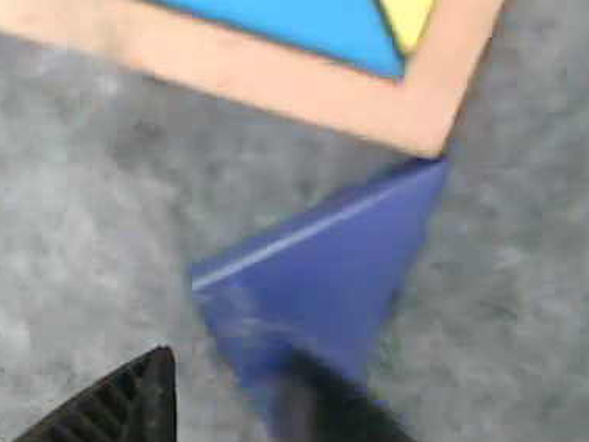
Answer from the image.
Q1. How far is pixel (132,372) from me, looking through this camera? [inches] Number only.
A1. 4.5

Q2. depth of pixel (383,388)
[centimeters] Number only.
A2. 14.0

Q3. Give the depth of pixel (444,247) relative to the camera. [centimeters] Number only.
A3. 13.3

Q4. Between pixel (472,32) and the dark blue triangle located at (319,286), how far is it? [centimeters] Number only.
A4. 4.7

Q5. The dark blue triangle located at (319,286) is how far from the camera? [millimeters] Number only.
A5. 123

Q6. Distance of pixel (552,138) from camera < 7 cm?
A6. no

